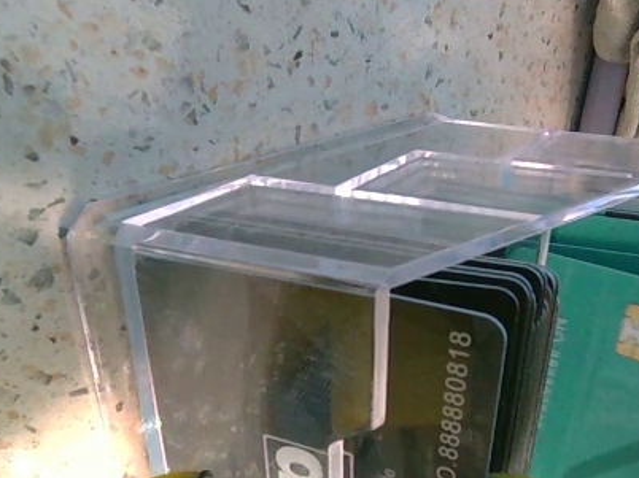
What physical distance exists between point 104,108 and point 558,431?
10.3 centimetres

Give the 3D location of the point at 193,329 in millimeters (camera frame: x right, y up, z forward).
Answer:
(-19, -14, 93)

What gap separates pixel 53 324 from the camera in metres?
0.10

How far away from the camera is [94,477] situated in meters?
0.11

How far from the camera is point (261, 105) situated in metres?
0.11

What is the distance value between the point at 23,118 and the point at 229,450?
0.190 ft

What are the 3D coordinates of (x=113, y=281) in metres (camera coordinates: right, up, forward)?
(-0.033, -0.007, 0.101)

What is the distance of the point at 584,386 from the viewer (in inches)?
4.59

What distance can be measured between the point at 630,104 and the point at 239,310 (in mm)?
162

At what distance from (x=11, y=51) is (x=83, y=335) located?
0.143ft

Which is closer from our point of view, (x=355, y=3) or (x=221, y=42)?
(x=221, y=42)

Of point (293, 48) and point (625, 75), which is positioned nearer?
point (293, 48)

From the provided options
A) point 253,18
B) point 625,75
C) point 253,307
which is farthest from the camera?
point 625,75

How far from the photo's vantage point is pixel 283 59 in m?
0.12

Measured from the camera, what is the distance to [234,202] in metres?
0.11

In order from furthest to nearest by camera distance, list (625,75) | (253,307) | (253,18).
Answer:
(625,75) → (253,18) → (253,307)

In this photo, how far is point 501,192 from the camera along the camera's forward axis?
0.11 meters

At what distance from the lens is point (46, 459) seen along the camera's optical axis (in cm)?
10.0

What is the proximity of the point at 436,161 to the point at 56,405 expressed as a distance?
0.08 meters

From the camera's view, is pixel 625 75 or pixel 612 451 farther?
pixel 625 75

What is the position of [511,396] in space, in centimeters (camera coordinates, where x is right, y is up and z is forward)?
(2.7, -2.2, 8.4)

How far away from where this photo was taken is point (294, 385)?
0.09 m

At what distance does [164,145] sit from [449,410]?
0.06 meters
